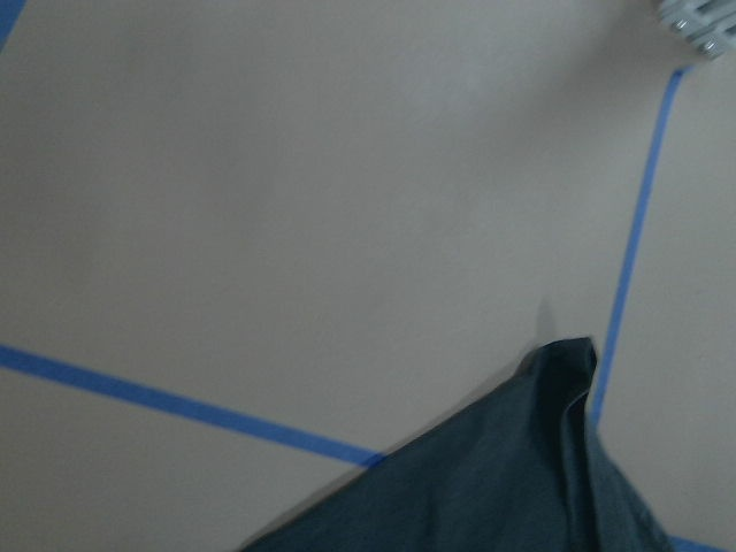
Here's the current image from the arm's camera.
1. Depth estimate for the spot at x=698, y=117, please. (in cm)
41.7 cm.
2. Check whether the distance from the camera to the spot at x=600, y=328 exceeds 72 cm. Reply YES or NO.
NO.
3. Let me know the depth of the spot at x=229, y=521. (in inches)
10.8 in.
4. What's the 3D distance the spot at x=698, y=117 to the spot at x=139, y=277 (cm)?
42.1 cm.
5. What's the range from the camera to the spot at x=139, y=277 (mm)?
266 mm.
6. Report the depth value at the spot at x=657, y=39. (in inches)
16.0 in.
